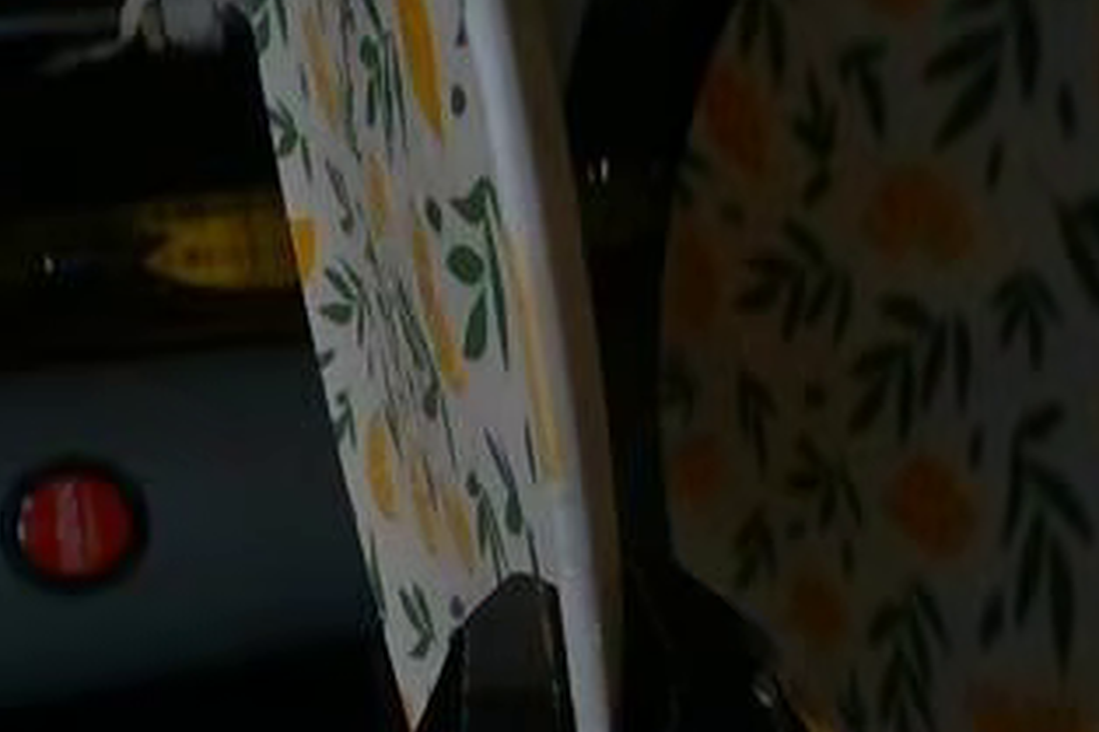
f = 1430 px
[request] Planning a pinch grasp: is the red label at (75, 516) narrower than the 0.018 m finger gap?
[reply] nope
[request] Along the viewing direction, how far away is the red label at (75, 516)?
[reply] 0.466 m
